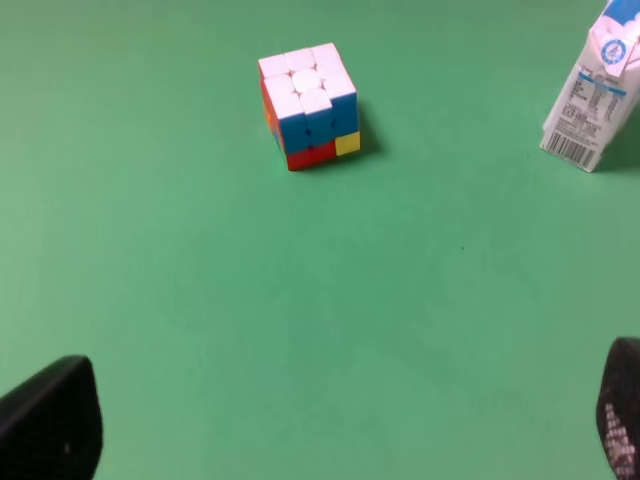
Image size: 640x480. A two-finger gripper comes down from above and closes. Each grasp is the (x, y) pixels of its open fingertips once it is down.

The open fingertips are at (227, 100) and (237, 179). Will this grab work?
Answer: No

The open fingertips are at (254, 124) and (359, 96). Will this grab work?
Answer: Yes

